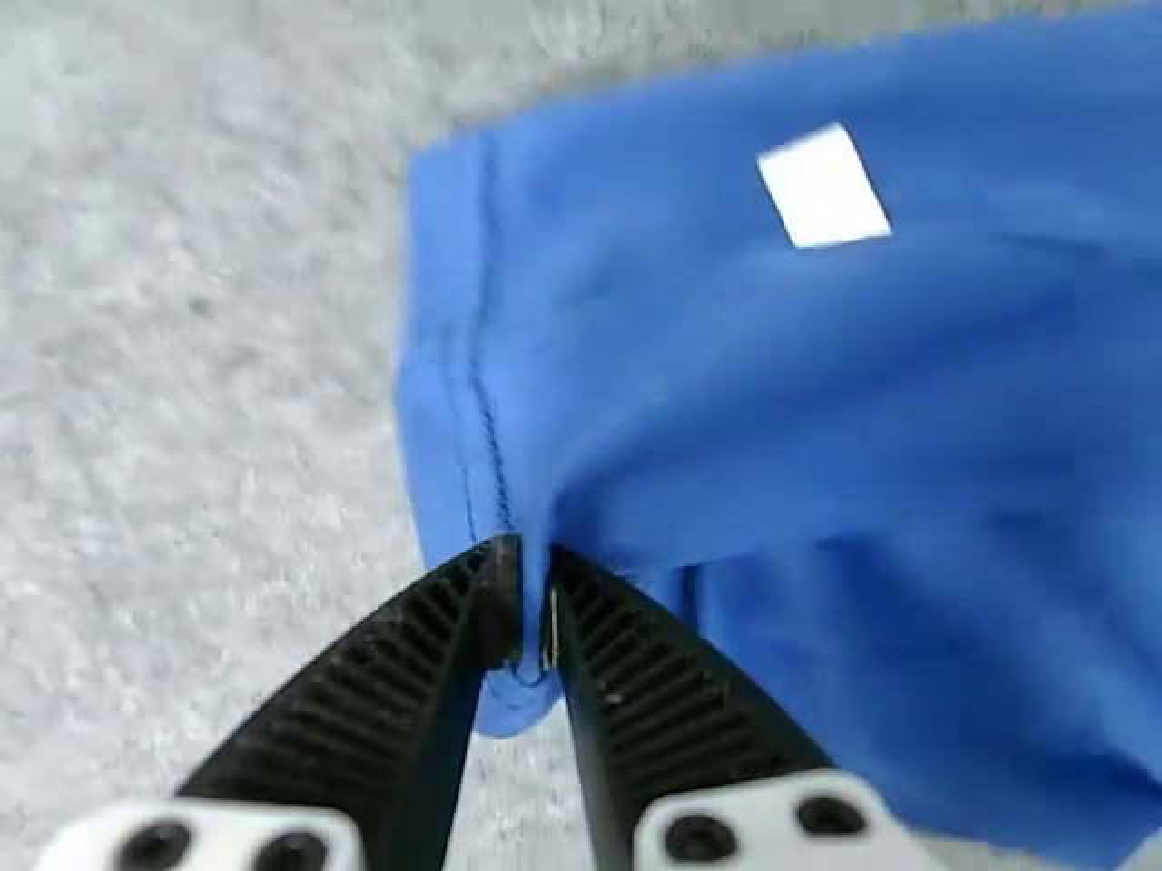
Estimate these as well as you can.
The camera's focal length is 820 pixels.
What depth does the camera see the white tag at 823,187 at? 6.2 in.
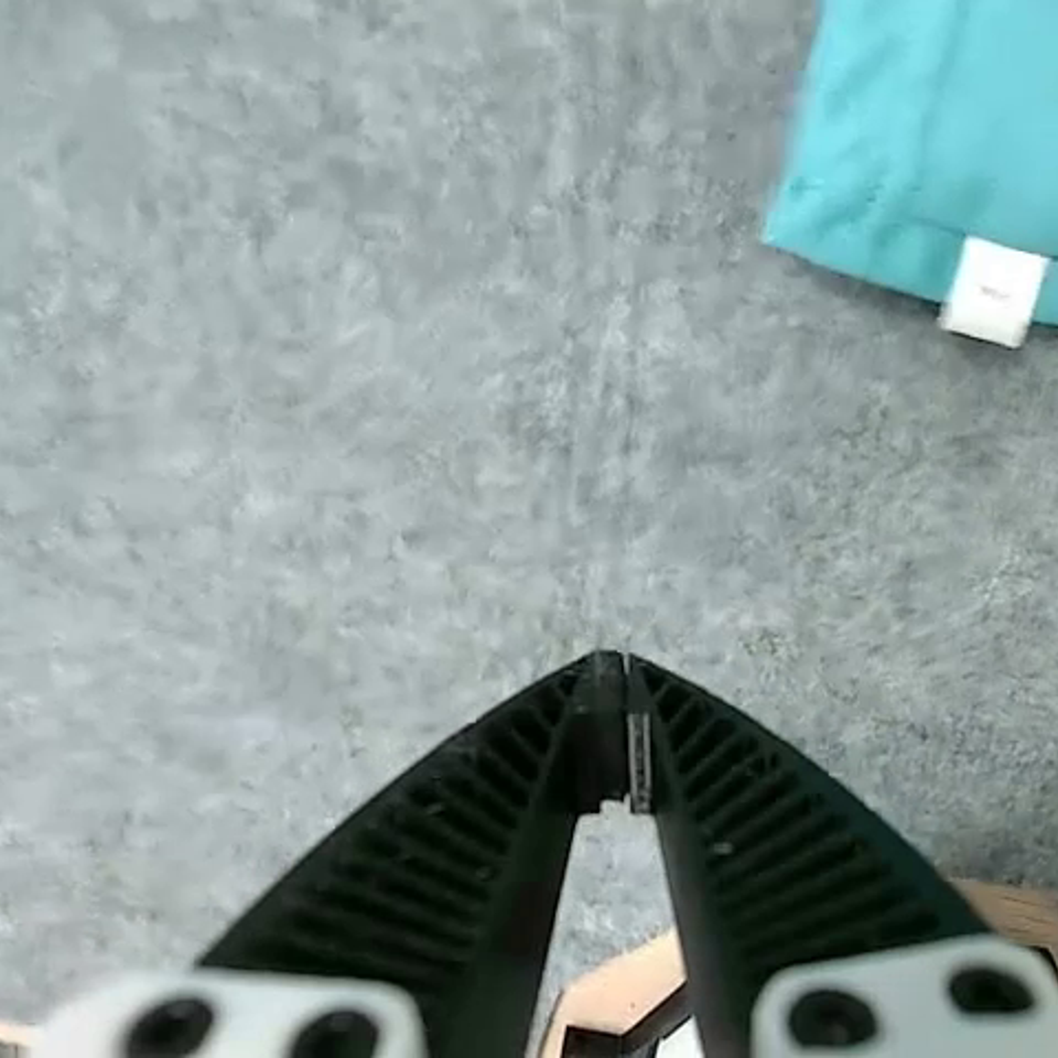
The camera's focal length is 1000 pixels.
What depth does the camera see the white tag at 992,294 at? 7.1 in.
